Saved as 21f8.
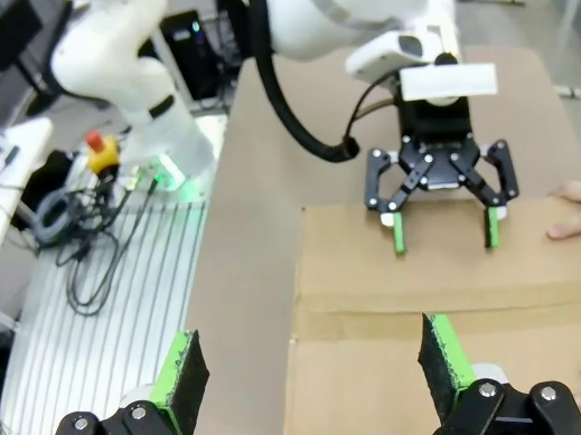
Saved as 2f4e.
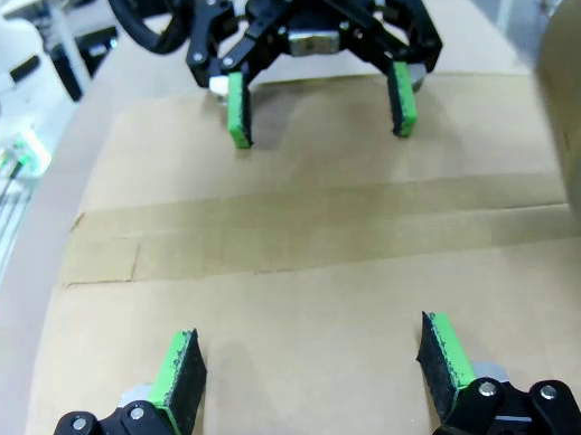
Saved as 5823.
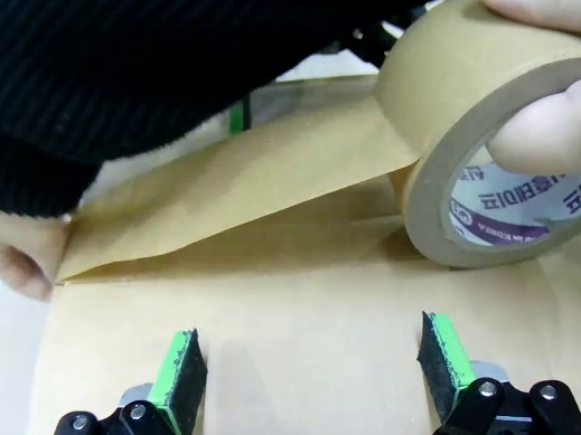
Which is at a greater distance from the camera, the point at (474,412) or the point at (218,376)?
the point at (218,376)
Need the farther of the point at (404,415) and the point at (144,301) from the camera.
the point at (144,301)
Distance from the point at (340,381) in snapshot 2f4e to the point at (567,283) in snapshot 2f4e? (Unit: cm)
11 cm
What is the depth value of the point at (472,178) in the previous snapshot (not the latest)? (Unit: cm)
19 cm
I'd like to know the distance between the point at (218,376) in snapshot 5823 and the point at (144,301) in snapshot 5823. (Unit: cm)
5 cm
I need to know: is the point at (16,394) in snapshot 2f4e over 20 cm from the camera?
yes
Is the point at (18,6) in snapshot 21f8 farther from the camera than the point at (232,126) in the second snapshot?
yes
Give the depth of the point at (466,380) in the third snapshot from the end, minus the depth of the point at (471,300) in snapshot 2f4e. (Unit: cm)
-6 cm
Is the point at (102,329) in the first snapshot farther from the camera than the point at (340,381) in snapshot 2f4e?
yes
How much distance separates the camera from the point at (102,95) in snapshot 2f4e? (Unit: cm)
49 cm
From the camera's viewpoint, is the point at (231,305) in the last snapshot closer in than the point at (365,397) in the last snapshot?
no
